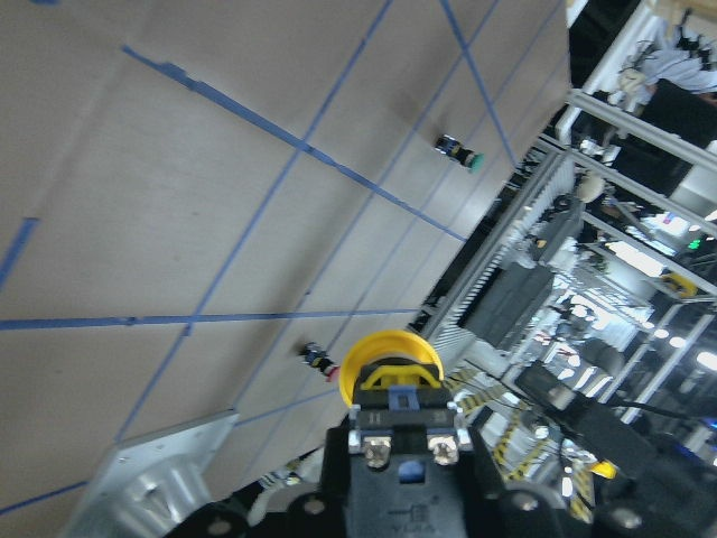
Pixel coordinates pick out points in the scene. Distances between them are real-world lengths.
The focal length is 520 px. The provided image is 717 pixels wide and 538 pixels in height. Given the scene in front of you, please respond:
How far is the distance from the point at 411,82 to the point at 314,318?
0.429 meters

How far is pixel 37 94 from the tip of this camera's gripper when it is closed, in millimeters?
327

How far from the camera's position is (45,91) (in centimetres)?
33.4

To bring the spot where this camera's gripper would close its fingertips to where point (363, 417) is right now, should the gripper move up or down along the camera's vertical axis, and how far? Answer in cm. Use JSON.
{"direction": "up", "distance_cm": 1.9}

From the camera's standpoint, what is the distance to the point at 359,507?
11.2cm

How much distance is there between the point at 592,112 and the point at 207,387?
1163 millimetres

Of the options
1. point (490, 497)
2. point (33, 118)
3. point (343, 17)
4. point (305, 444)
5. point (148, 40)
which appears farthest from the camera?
point (305, 444)

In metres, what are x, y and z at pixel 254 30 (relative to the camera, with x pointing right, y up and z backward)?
(-0.090, 0.204, -0.441)

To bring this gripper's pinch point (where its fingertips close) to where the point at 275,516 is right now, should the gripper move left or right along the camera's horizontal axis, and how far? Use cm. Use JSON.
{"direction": "left", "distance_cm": 3.0}

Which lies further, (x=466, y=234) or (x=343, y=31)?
(x=466, y=234)

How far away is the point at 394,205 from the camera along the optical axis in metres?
0.910

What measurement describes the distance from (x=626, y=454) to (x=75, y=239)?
46.6 cm

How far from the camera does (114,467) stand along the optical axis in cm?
66.2

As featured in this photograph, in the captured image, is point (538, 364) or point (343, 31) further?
point (343, 31)

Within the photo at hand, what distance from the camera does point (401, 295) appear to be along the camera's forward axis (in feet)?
4.214

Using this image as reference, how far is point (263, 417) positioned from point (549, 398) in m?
0.687

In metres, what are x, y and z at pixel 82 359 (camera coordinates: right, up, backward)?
(-0.275, -0.087, -0.511)

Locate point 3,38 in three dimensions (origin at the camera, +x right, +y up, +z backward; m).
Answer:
(-0.207, 0.134, -0.298)

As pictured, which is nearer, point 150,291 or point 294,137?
point 150,291

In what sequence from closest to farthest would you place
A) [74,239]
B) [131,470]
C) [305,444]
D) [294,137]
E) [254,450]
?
[74,239] < [294,137] < [131,470] < [254,450] < [305,444]

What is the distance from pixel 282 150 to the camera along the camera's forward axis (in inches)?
22.36

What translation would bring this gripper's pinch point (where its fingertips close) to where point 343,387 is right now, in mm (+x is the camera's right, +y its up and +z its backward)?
(-19, 16, -26)

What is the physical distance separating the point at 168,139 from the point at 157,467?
52.0 centimetres

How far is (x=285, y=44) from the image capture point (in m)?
0.477

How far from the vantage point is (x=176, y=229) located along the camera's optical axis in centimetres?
50.8

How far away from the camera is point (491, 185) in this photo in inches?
52.67

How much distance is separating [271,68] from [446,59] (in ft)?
1.155
